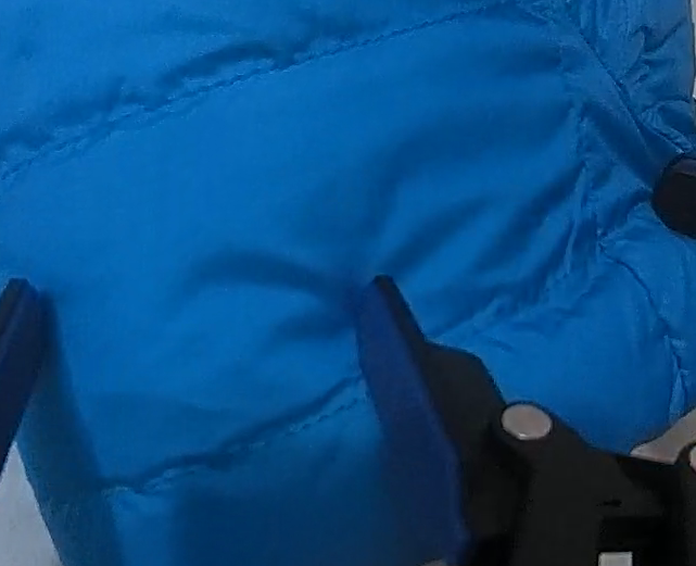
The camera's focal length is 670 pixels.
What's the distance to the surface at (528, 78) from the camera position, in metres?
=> 0.157 metres
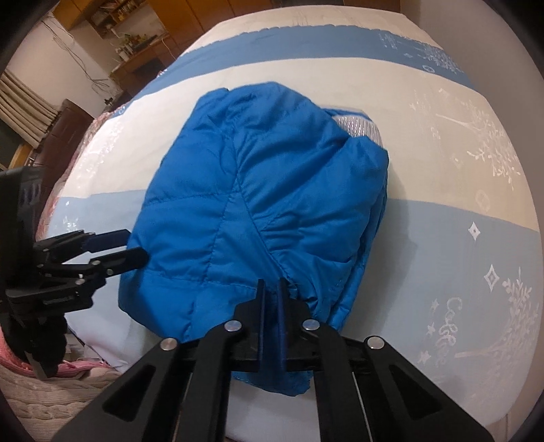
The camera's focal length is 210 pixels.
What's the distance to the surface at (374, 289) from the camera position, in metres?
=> 0.195 metres
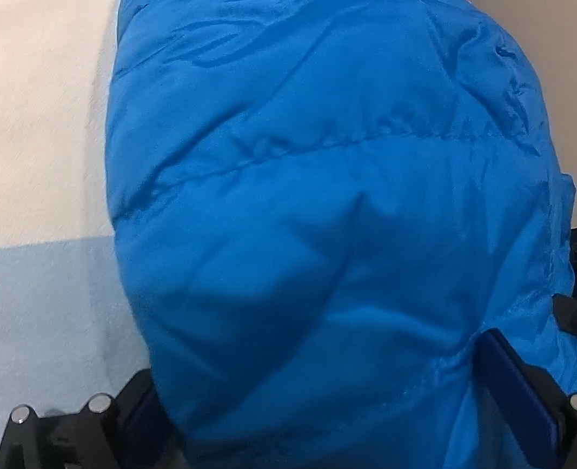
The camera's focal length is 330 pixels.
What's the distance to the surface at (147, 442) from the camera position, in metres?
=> 0.077 metres
